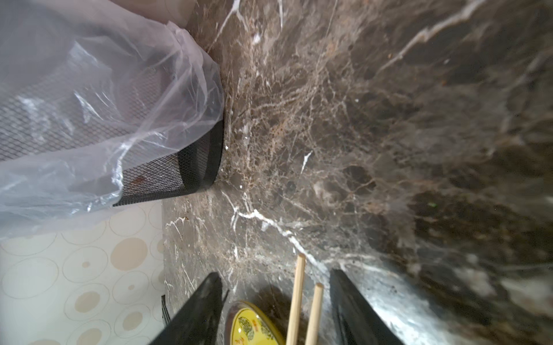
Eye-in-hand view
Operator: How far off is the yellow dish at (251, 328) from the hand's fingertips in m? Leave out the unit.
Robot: 0.133
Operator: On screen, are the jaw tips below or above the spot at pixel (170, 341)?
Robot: above
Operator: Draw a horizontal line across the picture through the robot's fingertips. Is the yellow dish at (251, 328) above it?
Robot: no
